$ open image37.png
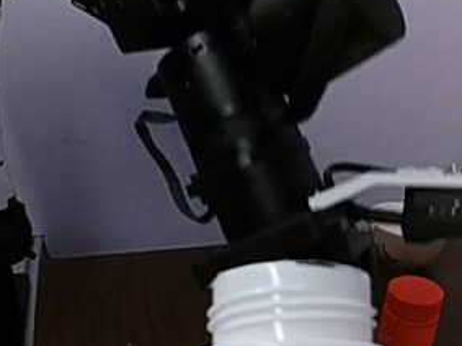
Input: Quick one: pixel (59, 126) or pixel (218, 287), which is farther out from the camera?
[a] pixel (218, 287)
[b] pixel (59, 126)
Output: b
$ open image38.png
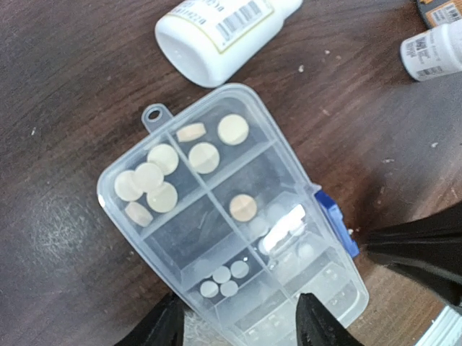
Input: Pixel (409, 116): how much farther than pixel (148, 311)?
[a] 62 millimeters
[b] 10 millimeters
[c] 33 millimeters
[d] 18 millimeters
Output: c
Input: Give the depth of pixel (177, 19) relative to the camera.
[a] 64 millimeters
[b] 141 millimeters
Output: a
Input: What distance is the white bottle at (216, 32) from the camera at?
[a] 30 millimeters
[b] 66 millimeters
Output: b
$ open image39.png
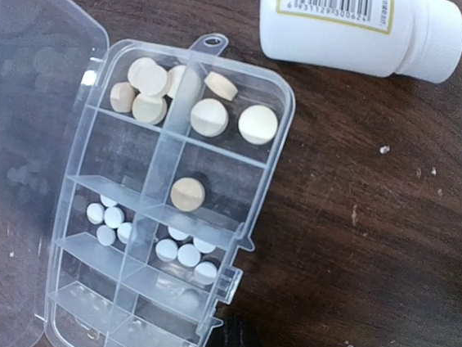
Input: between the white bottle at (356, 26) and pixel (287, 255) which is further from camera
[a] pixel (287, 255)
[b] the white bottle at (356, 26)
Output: a
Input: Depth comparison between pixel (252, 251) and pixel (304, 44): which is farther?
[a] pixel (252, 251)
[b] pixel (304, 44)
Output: a
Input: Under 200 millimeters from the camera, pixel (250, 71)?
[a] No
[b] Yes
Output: b
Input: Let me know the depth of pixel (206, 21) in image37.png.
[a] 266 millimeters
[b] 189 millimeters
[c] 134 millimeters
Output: a
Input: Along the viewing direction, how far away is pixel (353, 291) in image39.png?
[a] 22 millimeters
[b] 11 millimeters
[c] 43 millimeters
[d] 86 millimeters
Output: d
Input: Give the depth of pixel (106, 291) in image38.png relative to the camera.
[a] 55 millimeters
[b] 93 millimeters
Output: b
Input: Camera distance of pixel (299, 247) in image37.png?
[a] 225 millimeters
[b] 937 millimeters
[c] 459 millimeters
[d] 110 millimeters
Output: a
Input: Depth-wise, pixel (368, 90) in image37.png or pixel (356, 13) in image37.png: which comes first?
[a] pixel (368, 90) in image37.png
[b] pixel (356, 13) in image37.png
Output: b
